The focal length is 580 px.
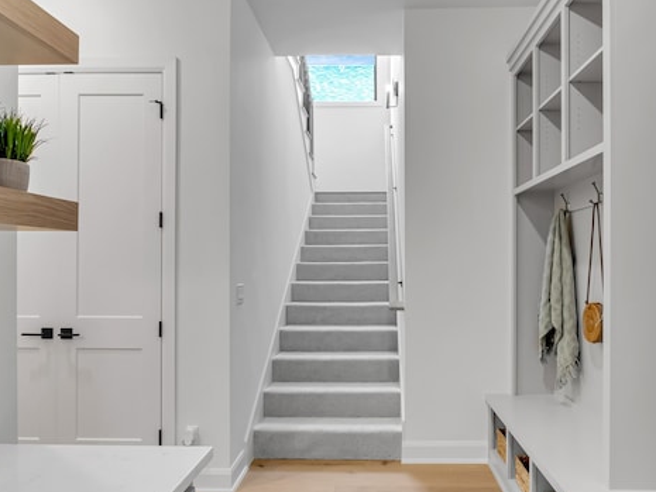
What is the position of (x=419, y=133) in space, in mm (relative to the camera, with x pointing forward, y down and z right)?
(3522, -687, 561)

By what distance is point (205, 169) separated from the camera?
3103 millimetres

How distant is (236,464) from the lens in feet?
10.2

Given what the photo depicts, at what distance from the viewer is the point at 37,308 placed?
312cm

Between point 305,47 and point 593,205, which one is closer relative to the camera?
point 593,205

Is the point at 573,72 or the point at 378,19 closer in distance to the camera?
the point at 573,72

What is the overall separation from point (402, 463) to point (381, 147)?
178 inches

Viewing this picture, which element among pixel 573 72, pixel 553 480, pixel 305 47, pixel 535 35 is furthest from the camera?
pixel 305 47

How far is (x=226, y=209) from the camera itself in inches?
122

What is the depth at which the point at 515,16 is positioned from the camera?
138 inches

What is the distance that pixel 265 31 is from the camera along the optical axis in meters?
4.01

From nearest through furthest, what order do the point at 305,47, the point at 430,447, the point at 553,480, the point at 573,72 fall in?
the point at 553,480
the point at 573,72
the point at 430,447
the point at 305,47

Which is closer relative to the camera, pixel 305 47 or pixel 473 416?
pixel 473 416

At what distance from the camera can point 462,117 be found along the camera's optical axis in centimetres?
351

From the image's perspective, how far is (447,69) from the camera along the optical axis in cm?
353

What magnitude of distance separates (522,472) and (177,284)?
196 centimetres

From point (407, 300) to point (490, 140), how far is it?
1.10m

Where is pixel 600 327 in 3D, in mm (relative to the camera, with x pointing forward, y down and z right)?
(2423, 353, 1176)

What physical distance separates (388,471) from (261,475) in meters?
0.71

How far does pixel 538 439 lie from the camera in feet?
7.96

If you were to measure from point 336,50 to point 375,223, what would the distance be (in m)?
2.21

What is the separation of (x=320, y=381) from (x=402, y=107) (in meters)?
1.96

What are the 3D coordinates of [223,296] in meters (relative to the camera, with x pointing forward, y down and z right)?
(3.09, 0.27, -0.54)
